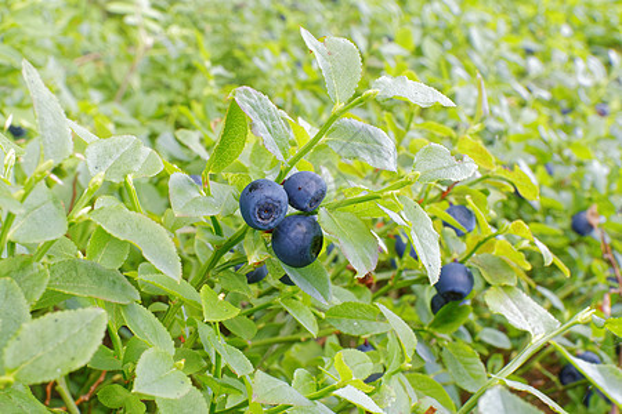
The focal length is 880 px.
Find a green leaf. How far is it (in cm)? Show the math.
Location: (49, 117)
Endpoints: (25, 60), (64, 159)
Size in the image = sqrt((64 - 25)^2 + (159 - 60)^2) = 106 px
True size: about 1.5 cm
Distance from the camera = focal length * true size / size in the image = 880 * 1.5 / 106 = 12.5 cm
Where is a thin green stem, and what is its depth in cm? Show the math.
Location: (325, 130)
Endpoints: (275, 180), (376, 90)
Size in the image = sqrt((376 - 275)^2 + (180 - 90)^2) = 135 px
True size: about 2.1 cm
Distance from the camera = focal length * true size / size in the image = 880 * 2.1 / 135 = 13.7 cm
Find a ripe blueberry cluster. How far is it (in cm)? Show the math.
Location: (288, 228)
Endpoints: (268, 180), (311, 262)
Size in the image = sqrt((311 - 268)^2 + (262 - 180)^2) = 93 px
True size: about 1.4 cm
Distance from the camera = focal length * true size / size in the image = 880 * 1.4 / 93 = 13.2 cm
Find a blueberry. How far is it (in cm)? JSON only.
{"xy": [297, 240], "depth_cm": 13.5}
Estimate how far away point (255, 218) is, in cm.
13.2
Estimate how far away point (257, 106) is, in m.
0.137
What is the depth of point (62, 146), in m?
0.122
